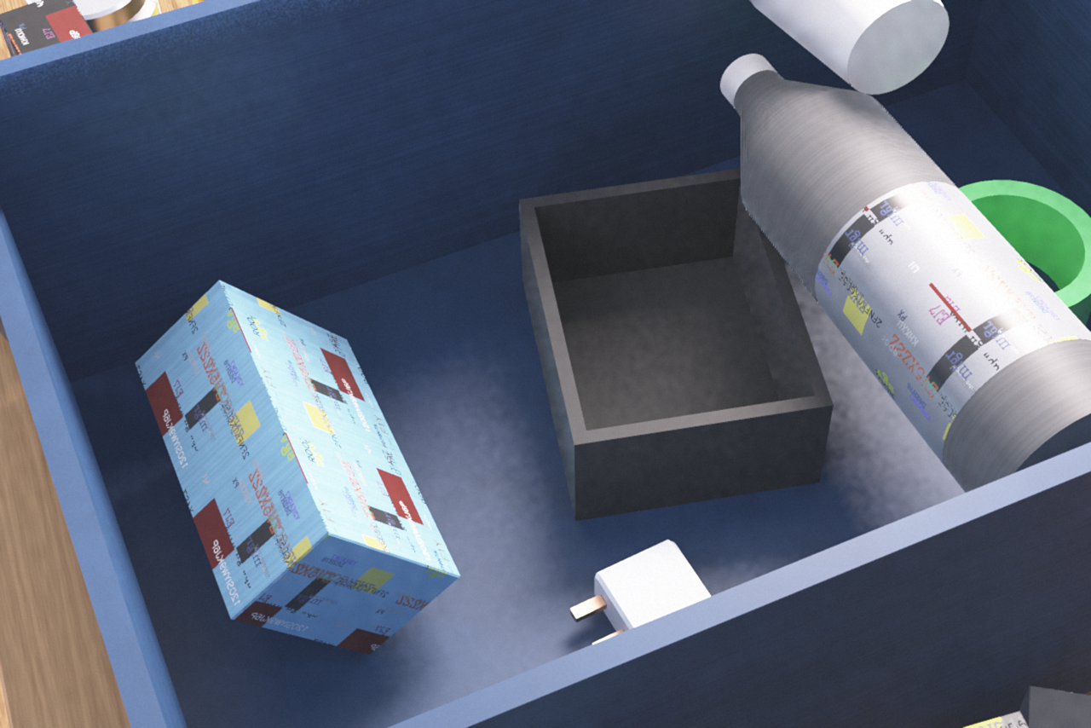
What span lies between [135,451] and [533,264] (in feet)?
0.773

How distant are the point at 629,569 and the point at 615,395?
0.413 feet

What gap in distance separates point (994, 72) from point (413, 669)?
51.9cm

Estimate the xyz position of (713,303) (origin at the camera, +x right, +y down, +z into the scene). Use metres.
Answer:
(0.095, -0.034, 0.964)

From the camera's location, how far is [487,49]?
89.0 centimetres

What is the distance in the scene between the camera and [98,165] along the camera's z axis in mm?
839

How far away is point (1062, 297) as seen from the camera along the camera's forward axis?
90.2 cm

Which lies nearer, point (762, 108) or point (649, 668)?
point (649, 668)

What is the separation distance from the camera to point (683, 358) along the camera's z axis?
3.082ft

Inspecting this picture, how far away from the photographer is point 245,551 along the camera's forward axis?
2.518 feet

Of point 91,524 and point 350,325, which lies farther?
point 350,325

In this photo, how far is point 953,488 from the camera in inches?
34.87

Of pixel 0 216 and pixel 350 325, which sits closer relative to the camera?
pixel 0 216

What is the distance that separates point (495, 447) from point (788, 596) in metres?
0.331

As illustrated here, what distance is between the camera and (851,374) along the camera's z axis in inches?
36.75

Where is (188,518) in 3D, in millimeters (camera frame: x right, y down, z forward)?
(-185, 80, 884)

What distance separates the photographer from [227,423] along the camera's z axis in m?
0.800
